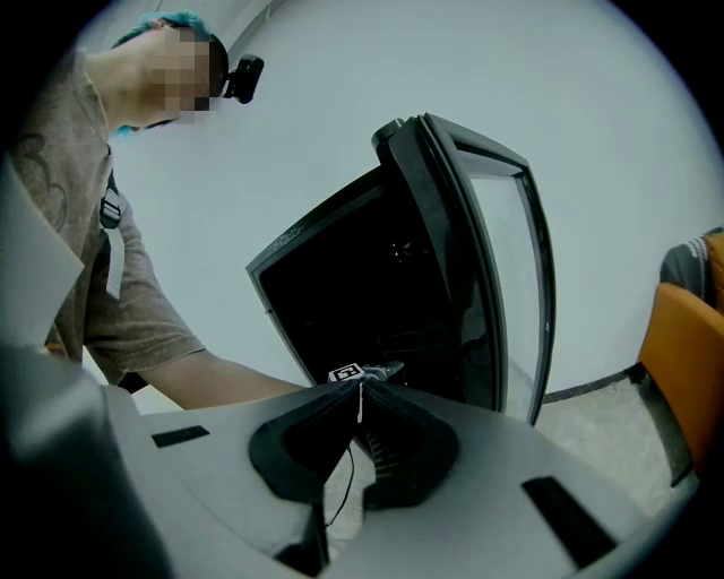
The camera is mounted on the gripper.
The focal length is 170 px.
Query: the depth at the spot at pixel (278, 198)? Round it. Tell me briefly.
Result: The camera is separated from the spot at pixel (278, 198) by 70 centimetres.
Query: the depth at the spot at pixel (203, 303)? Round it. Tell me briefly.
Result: The camera is separated from the spot at pixel (203, 303) by 69 centimetres.
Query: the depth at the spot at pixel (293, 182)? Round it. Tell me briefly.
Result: The camera is separated from the spot at pixel (293, 182) by 65 centimetres.
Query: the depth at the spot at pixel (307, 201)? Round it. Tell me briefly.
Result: The camera is separated from the spot at pixel (307, 201) by 66 centimetres.
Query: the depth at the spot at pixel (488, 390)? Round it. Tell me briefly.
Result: The camera is separated from the spot at pixel (488, 390) by 14 centimetres.
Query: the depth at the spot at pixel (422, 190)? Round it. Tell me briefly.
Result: The camera is separated from the spot at pixel (422, 190) by 11 centimetres.
